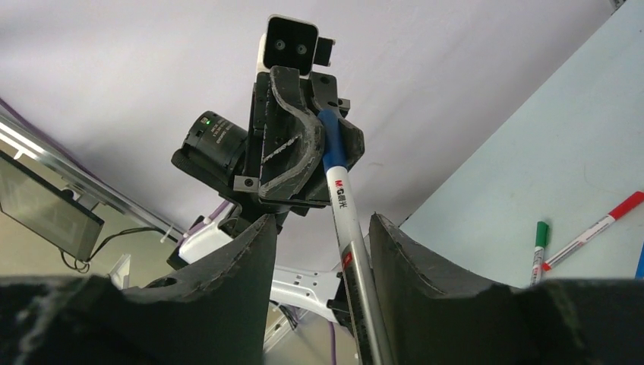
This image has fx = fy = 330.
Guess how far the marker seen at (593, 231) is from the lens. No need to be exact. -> 0.40 meters
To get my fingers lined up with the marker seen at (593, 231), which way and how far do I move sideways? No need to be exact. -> 0.33 meters to the right
